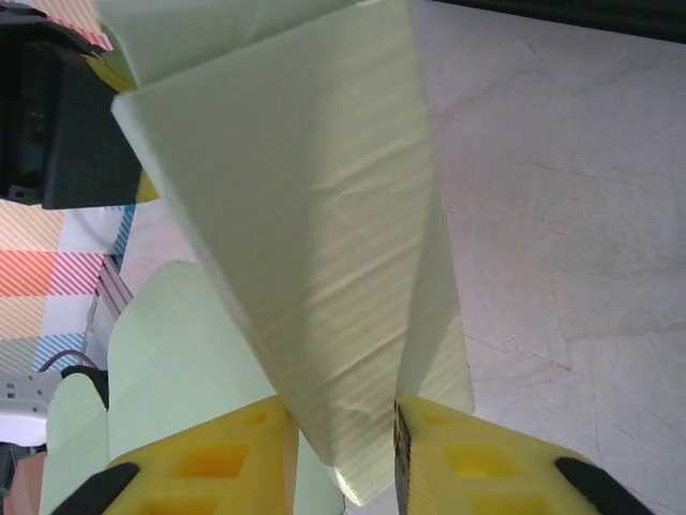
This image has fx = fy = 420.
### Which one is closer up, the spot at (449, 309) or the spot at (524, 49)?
spot at (449, 309)

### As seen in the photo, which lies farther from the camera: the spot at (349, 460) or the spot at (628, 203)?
spot at (628, 203)

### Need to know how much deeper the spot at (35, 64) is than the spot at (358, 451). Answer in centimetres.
5.8

